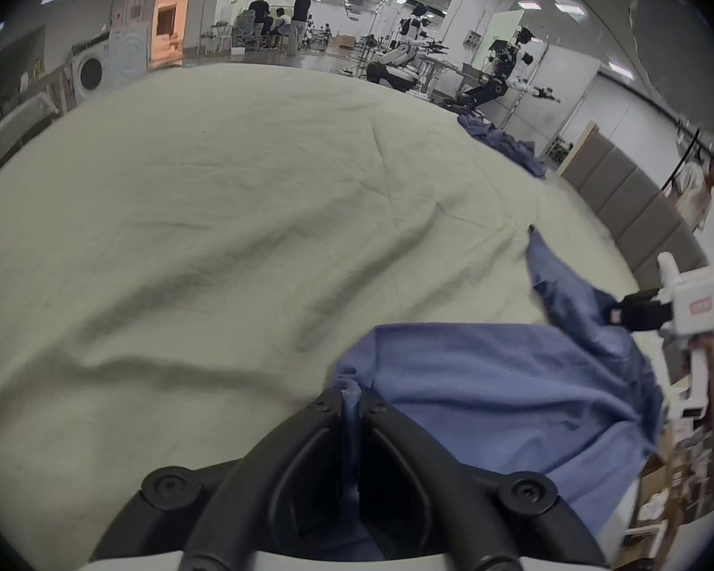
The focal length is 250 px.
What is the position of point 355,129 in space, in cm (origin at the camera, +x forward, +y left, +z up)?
(31.0, 0.2, 22.5)

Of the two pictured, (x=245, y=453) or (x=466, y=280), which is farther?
(x=466, y=280)

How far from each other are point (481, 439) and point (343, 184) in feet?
0.733

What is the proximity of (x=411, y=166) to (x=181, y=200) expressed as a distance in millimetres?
256

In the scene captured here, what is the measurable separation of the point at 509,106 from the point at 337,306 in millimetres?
3993

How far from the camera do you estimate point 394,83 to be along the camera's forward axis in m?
2.820

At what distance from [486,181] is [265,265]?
380 mm

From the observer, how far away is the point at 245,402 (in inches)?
3.76

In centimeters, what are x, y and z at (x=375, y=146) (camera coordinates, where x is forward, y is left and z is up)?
(28.8, -2.4, 18.1)

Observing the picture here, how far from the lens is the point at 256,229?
151mm

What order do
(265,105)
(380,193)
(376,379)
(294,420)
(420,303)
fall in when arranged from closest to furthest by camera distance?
(294,420), (376,379), (420,303), (380,193), (265,105)

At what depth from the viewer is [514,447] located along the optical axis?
115 mm

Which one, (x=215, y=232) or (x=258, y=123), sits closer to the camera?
(x=215, y=232)

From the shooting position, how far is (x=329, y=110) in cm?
34.0

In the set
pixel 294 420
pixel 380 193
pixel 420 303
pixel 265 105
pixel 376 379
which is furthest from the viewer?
pixel 265 105

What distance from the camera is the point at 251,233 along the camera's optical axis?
0.148m

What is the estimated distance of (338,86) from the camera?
501mm

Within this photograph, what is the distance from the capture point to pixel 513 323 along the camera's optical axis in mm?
178

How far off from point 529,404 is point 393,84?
411.0cm

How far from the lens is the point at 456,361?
137 mm

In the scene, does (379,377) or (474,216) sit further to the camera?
(474,216)

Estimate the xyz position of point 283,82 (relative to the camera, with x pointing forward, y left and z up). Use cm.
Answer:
(43.0, 16.9, 47.4)

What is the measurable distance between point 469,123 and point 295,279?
0.751m
